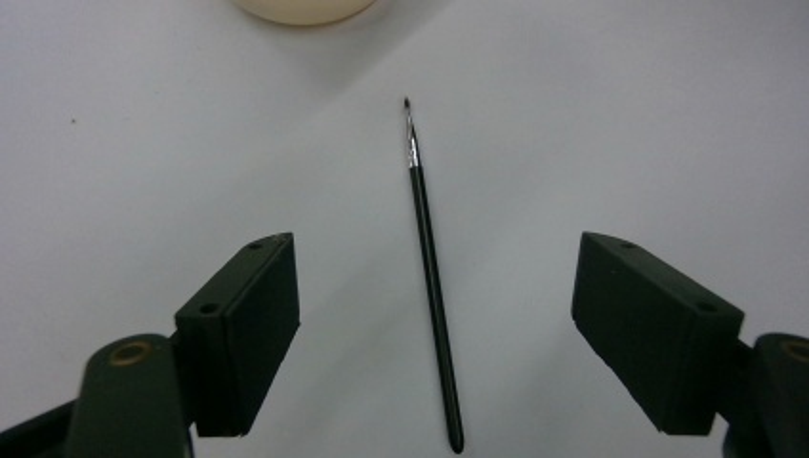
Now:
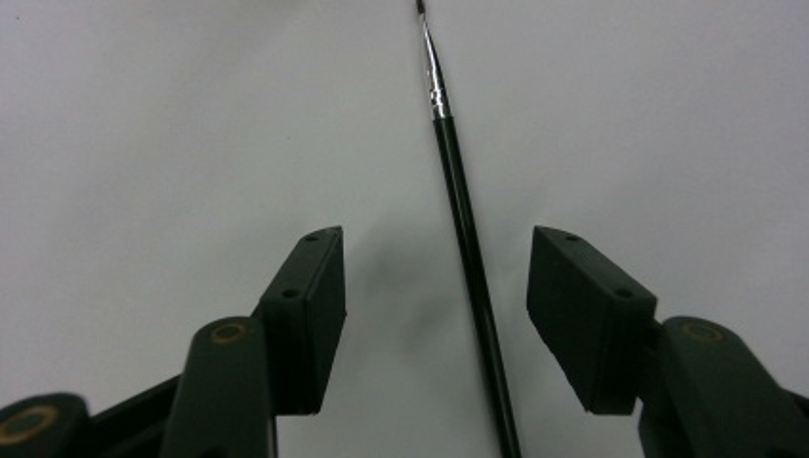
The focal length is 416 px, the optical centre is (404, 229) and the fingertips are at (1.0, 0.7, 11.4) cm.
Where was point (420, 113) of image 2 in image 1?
[401, 165]
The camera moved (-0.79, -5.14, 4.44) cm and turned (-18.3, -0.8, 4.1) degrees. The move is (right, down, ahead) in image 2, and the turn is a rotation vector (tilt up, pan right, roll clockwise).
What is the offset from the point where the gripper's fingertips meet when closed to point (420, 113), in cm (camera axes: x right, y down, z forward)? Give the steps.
Same point in image 1: (401, 165)
Lens distortion: small
With the camera's turn undone = (401, 165) rotated by (18.3, 0.8, -4.1) degrees = (397, 17)
Parallax in y = 17 - 113 = -96 px
Pixels from centre = 17 - 229 = -212 px
Depth = (focal length · move down - pixels from centre · move ahead) / parallax = (416 · (-5.14) - (-212) · 4.44) / (-96) = (-2138.24 - (-941.28)) / (-96) = -1196.96 / (-96) = 12.5 cm
Right of the camera = (x - centre x) · depth / focal length = (420 - 404) · 12.5 / 416 = 0.5 cm
Down from the camera = (y - centre y) · depth / focal length = (113 - 229) · 12.5 / 416 = -3.5 cm
From the fingertips = (right, down, depth) - fingertips = (0.5, -3.5, 12.5) - (1.0, 0.7, 11.4) = (-0.5, -4.2, 1.1) cm
Would the fingertips close on that exact spot? no
